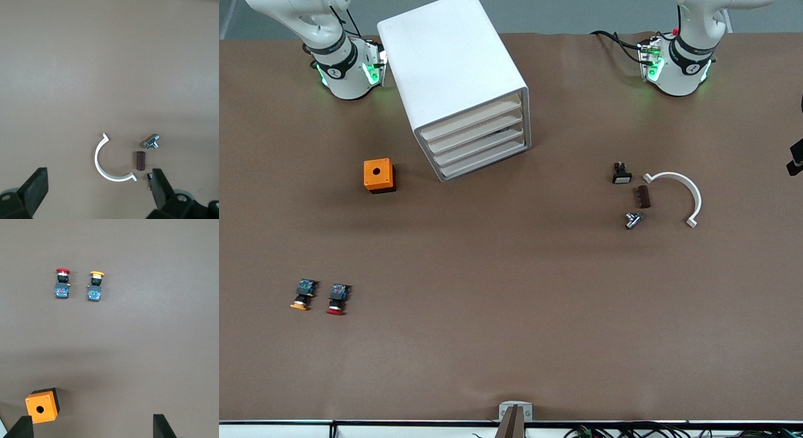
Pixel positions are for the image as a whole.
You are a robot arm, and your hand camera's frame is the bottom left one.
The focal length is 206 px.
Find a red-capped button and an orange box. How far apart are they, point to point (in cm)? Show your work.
Red-capped button: pixel (62, 283), depth ≈ 56.8 cm
Orange box: pixel (41, 406), depth ≈ 57.5 cm
Difference in the image plane ≈ 34.7 cm
Depth difference = 57.5 − 56.8 = 0.7 cm
Distance = √(difference in the image plane² + depth difference²) = √(34.7² + 0.7²) = 34.7 cm
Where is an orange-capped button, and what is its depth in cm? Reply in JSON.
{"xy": [95, 286], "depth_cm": 56.9}
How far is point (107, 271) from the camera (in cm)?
58.7
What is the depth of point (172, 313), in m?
0.600
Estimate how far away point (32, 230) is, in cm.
57.5
